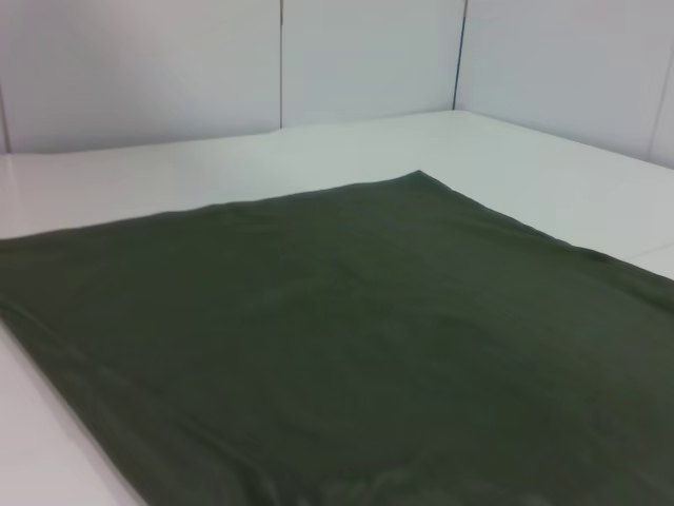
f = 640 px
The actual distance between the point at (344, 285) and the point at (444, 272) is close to 95 mm.
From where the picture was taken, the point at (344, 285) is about 533 mm away.
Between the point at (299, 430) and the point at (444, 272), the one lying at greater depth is the point at (444, 272).
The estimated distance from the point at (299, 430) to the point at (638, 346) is 260 mm.
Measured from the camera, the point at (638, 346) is 464 mm away.
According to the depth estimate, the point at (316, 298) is 509 mm from the camera.
